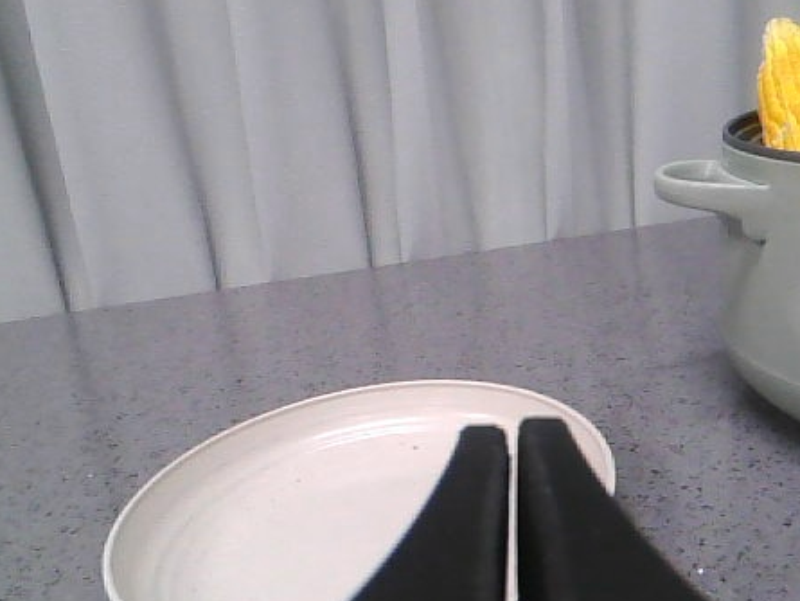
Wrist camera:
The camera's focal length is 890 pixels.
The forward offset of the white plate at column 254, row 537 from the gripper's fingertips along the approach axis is 202 mm.
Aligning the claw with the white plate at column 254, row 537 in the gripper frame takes 102 mm to the left and 172 mm down.
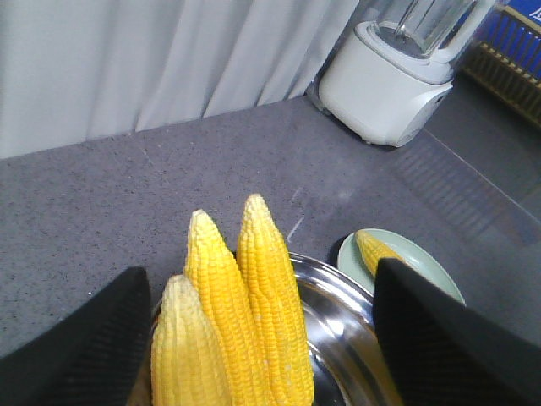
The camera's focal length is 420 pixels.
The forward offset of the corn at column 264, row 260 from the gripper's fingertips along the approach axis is 176 mm.
